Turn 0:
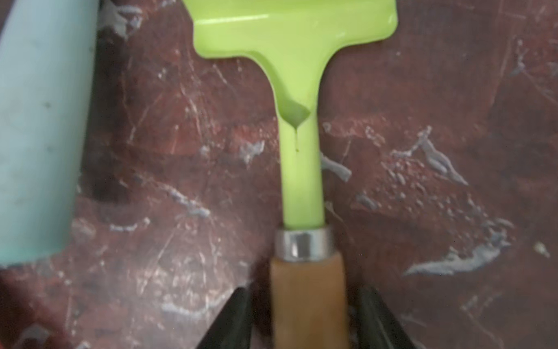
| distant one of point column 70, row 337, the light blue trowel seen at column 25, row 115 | point column 70, row 337 |
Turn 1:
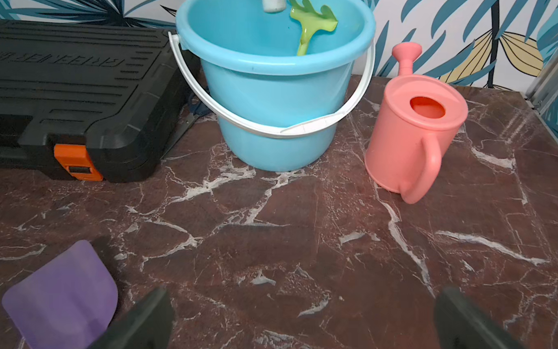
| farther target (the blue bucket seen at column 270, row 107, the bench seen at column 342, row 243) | the bench |
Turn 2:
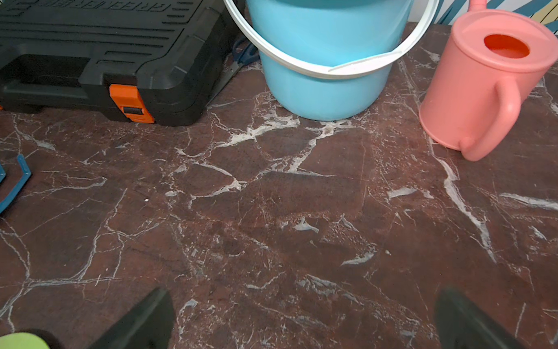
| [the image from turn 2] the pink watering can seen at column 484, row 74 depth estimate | 23.4 cm |
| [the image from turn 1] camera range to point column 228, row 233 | 34.0 cm |
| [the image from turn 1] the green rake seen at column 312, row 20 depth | 35.9 cm |
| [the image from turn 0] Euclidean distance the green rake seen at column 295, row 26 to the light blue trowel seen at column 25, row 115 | 8.3 cm |
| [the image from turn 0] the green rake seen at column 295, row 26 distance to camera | 9.0 cm |
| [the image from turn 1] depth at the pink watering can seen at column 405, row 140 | 30.3 cm |
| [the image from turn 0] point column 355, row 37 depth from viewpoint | 8.9 cm |
